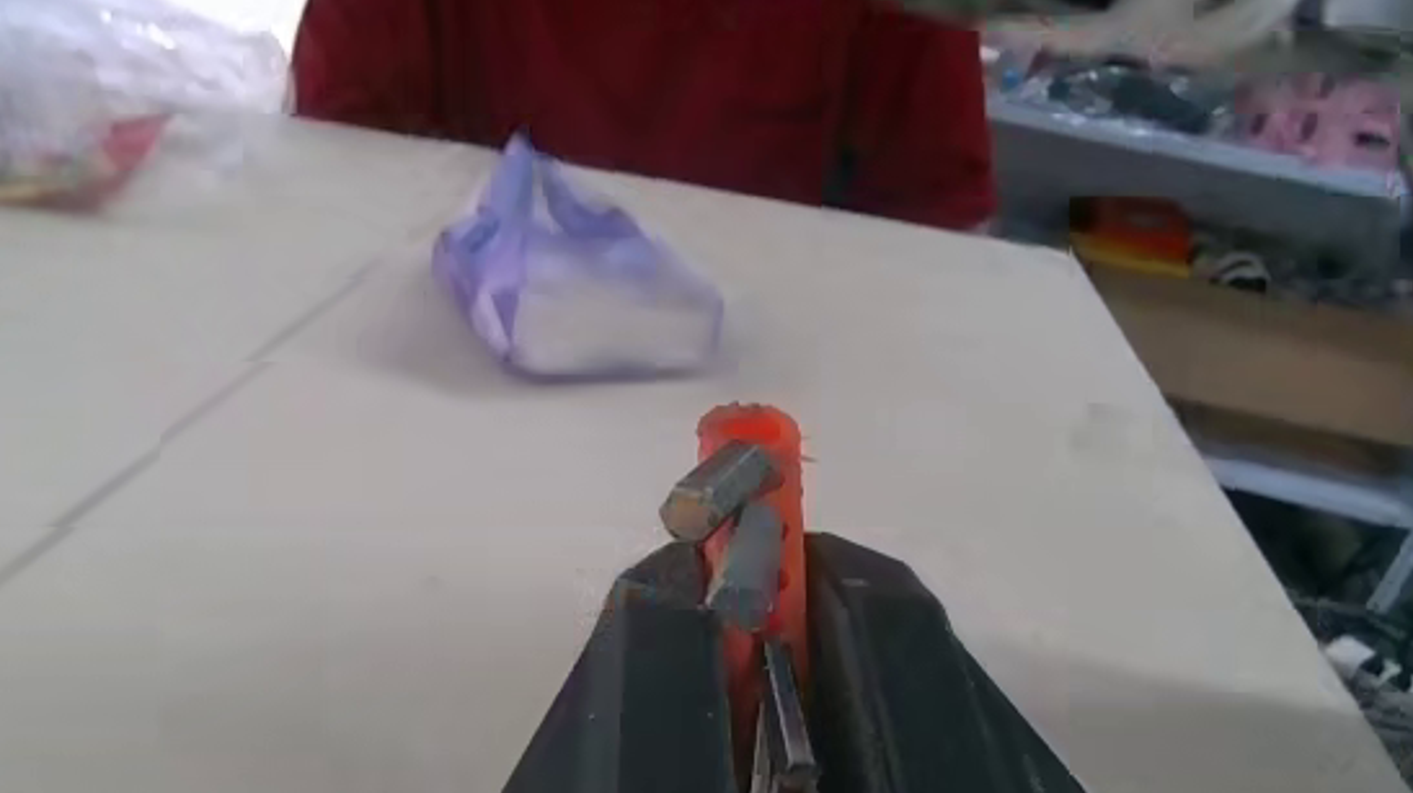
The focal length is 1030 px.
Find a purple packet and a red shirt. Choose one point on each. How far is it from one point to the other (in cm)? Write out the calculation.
Purple packet: at (561, 285), depth ≈ 39.4 cm
Red shirt: at (476, 14), depth ≈ 78.0 cm
Offset across the image ≈ 30.3 cm
Depth offset = 78.0 - 39.4 = 38.6 cm
Distance = √(offset across the image² + depth offset²) = √(30.3² + 38.6²) = 49.1 cm
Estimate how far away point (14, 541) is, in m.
0.282
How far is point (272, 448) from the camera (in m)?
0.342
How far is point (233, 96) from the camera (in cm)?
54.9
